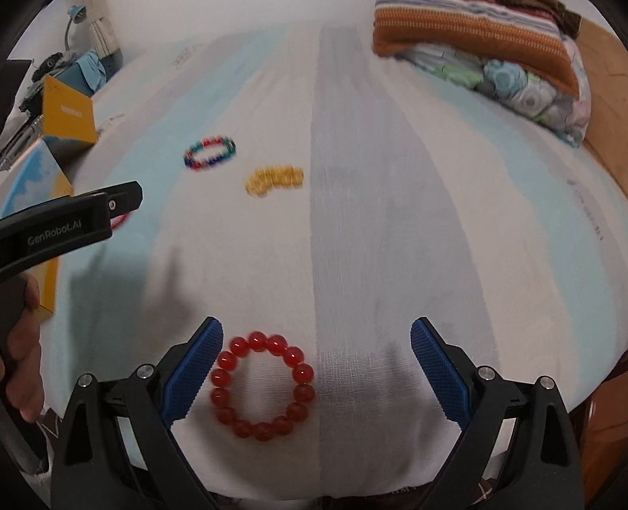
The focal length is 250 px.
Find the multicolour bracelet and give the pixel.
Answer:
(210, 153)

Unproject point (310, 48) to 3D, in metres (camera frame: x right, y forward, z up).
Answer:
(-0.014, 0.570, 0.642)

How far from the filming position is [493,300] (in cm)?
17.2

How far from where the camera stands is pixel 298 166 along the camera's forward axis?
24.6 cm

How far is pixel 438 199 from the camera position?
0.749ft

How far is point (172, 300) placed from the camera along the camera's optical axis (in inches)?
6.77

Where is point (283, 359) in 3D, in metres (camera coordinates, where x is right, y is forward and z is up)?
(-0.020, 0.155, -0.070)

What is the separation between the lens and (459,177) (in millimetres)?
249

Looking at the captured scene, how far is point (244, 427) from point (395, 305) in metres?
0.139

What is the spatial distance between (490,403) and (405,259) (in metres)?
0.151

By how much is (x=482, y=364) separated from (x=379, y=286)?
108mm

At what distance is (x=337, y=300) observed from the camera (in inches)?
6.94

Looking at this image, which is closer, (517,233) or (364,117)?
(517,233)

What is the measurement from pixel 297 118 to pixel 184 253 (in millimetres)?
238

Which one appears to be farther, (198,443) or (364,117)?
(364,117)

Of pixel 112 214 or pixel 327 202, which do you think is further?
pixel 327 202

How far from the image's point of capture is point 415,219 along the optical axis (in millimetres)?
214

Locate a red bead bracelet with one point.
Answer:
(262, 386)

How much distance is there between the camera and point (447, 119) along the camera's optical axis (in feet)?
1.110
